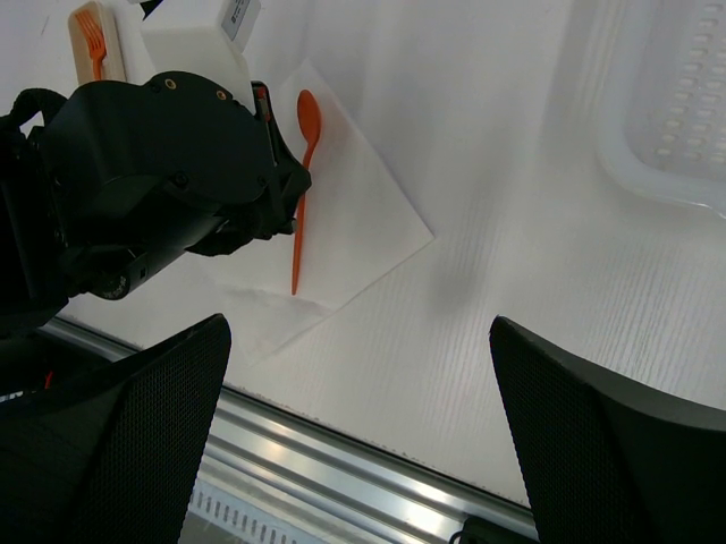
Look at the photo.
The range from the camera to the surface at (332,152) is 38.6 centimetres.
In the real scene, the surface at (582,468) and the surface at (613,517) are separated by 1.1 centimetres, point to point.
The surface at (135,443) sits 8.9 centimetres from the camera.
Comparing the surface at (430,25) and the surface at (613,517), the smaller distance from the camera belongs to the surface at (613,517).
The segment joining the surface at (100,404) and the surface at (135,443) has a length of 1.6 centimetres.
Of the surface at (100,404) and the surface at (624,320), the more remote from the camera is the surface at (624,320).
